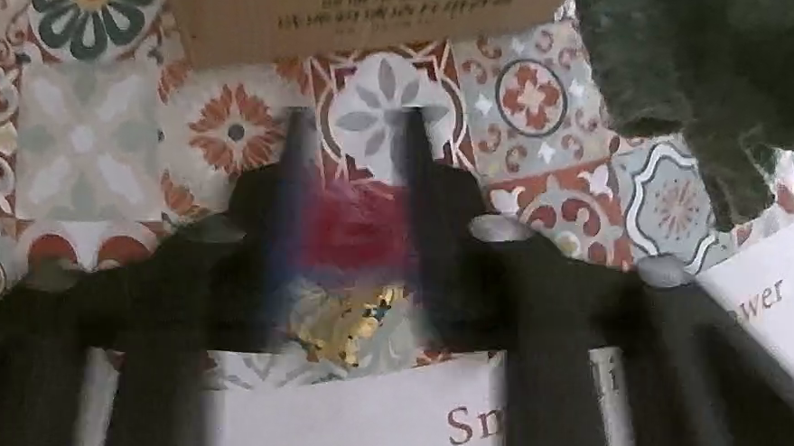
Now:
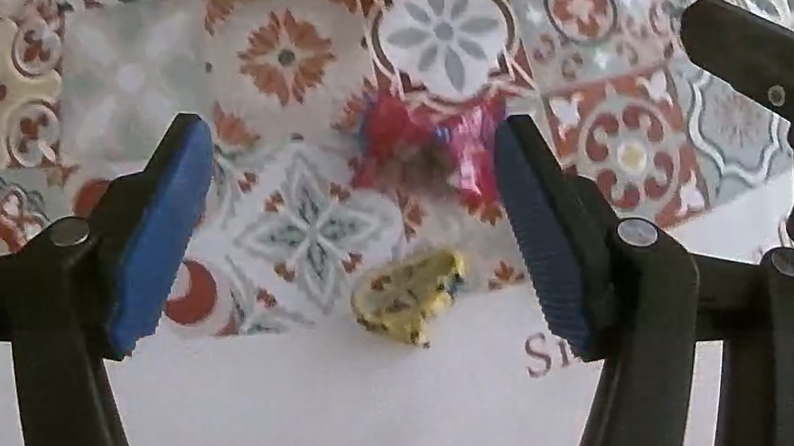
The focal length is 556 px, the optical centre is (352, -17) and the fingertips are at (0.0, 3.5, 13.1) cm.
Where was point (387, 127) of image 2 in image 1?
[330, 211]
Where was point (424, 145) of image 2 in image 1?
[365, 230]
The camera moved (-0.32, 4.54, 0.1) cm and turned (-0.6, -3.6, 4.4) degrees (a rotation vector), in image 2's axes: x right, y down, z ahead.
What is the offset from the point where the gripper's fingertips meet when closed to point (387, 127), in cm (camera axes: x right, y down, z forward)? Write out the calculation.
Match in image 1: (330, 211)
Lens distortion: too large to triangulate
Estimated depth ≈ 26.9 cm
Right of the camera ≈ 1.8 cm
Down from the camera ≈ 7.1 cm
From the fingertips = (right, down, depth) − fingertips = (1.8, 7.1, 26.9) − (0.0, 3.5, 13.1) = (1.8, 3.6, 13.8) cm
Between the fingers? no
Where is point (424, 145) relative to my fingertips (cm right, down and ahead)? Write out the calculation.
Match in image 1: (365, 230)
Lens distortion: too large to triangulate
Estimated depth ≈ 26.3 cm
Right of the camera ≈ 3.5 cm
Down from the camera ≈ 7.9 cm
From the fingertips = (right, down, depth) − fingertips = (3.5, 7.9, 26.3) − (0.0, 3.5, 13.1) = (3.5, 4.4, 13.2) cm
Between the fingers? no
